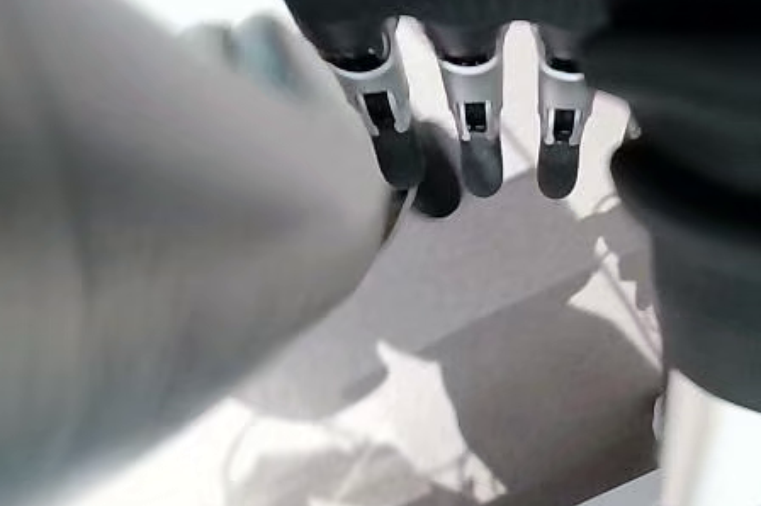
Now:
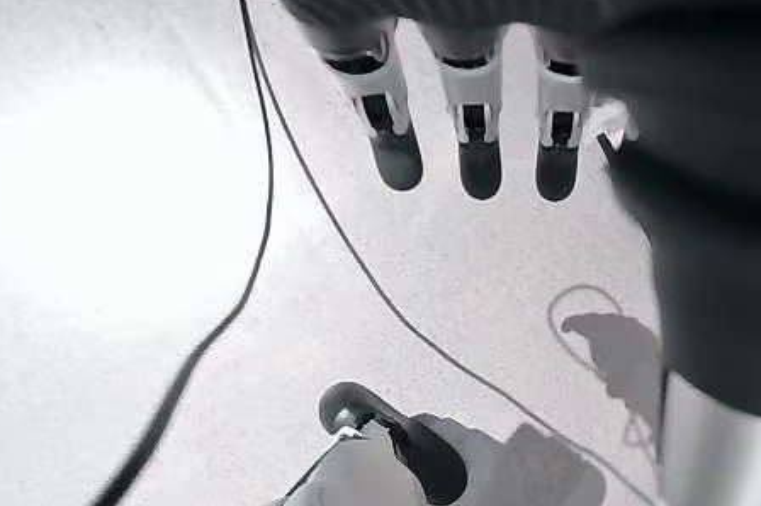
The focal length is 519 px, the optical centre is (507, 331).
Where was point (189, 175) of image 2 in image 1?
out of view
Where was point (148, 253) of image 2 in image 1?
out of view
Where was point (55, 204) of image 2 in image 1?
out of view
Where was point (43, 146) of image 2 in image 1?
out of view
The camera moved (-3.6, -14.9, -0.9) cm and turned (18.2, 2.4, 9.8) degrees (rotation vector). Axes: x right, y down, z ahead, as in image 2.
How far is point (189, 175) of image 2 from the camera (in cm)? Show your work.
Same point in image 1: out of view, so can't triangulate
Estimated depth ≈ 55.8 cm
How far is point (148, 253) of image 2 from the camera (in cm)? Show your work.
Same point in image 1: out of view, so can't triangulate
Estimated depth ≈ 54.6 cm
